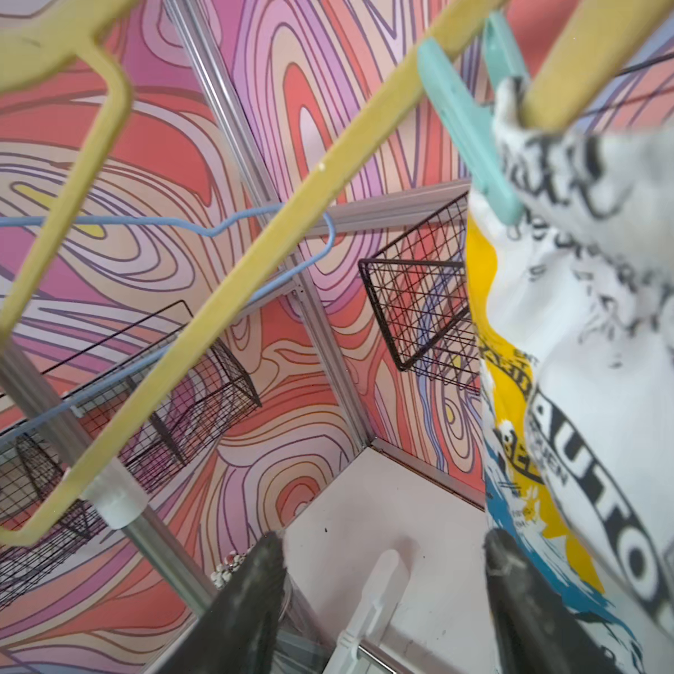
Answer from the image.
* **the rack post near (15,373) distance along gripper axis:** 13.5 centimetres
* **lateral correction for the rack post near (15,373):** Left
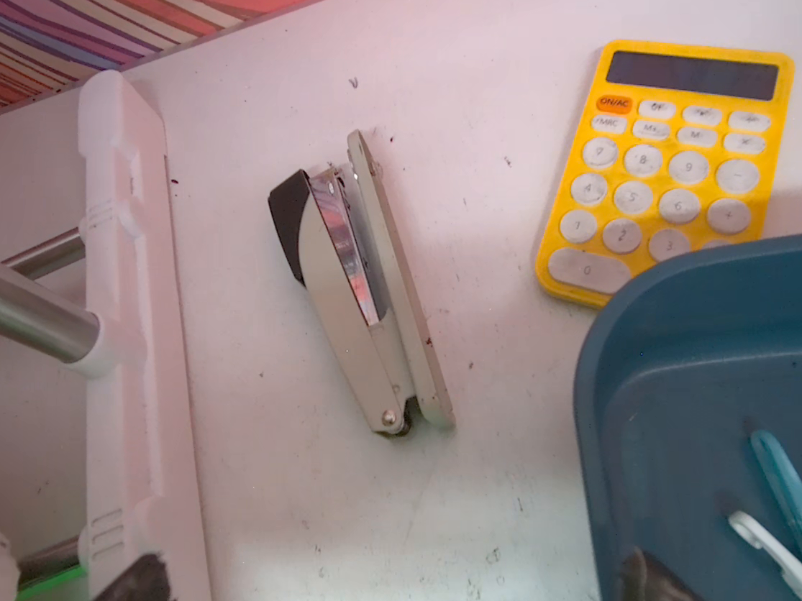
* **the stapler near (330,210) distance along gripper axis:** 18.2 centimetres
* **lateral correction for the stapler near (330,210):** Left
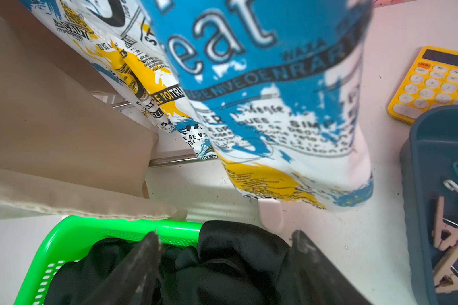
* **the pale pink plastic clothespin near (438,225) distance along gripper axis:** 10.1 centimetres
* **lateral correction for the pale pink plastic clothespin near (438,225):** Right
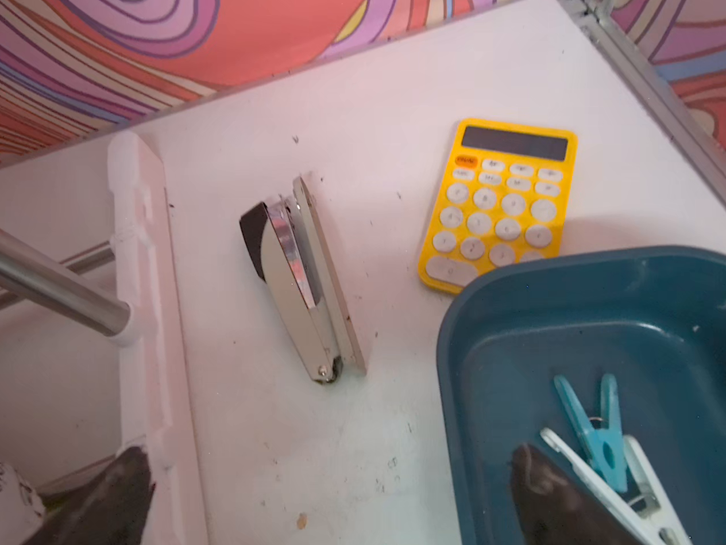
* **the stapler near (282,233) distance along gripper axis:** 21.0 centimetres
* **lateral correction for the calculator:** Right
